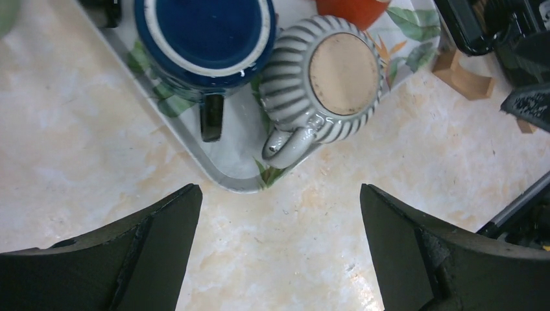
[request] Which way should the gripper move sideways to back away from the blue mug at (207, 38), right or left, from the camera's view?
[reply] Right
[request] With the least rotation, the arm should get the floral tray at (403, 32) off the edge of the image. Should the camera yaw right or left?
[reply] Left
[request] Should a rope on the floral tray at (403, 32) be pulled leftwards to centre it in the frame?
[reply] Yes
